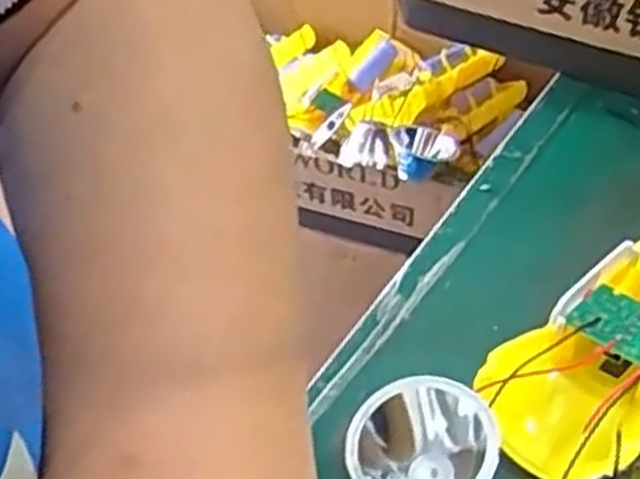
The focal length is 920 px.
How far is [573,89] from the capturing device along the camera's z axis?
0.443 metres

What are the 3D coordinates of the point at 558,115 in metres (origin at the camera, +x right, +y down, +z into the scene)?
(0.108, -0.055, 0.422)

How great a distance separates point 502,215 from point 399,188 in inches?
9.15

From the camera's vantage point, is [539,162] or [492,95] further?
[492,95]

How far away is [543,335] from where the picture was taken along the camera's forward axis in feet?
0.951

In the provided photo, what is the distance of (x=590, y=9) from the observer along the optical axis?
0.415 metres

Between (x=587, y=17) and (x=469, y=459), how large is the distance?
227mm

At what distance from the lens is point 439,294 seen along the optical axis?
1.126 feet

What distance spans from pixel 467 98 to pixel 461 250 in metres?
0.365

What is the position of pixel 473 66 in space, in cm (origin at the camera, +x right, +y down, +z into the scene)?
(11.6, -12.7, 70.7)

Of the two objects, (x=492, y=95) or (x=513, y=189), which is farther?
(x=492, y=95)

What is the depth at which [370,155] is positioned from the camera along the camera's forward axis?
603mm

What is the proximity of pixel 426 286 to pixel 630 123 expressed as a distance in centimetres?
13.8

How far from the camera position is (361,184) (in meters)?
0.620

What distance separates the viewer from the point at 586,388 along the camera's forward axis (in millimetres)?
294

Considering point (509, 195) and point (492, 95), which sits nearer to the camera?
point (509, 195)

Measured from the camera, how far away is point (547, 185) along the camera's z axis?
388 mm

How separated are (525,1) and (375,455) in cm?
25.1

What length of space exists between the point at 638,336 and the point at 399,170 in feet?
1.046

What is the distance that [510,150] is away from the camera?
0.404m

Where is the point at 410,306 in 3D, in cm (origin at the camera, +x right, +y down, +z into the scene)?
(3.3, 2.5, 33.9)
